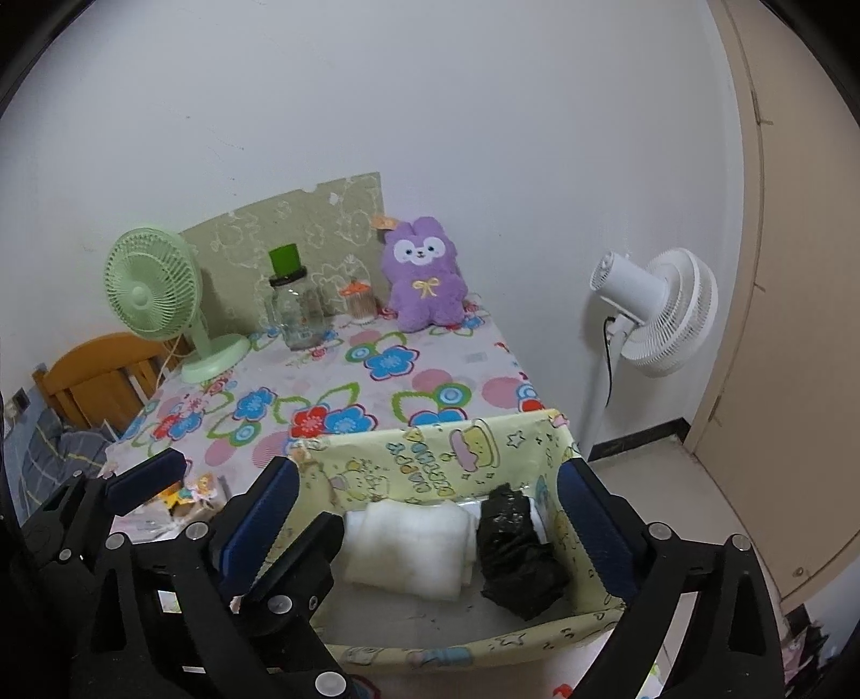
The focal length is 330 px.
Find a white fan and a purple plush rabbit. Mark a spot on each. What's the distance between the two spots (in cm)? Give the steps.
White fan: pixel (664, 301), depth ≈ 51.5 cm
Purple plush rabbit: pixel (428, 287), depth ≈ 54.0 cm
Gap across the image ≈ 45.9 cm
Depth gap = 54.0 - 51.5 = 2.5 cm
Straight-line distance = sqrt(gap across the image^2 + depth gap^2) = sqrt(45.9^2 + 2.5^2) = 46.0 cm
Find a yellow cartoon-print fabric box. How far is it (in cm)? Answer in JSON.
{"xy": [455, 462], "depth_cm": 23.2}
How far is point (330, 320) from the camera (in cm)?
65.8
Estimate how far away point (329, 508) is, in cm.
23.4
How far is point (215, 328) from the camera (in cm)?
66.9
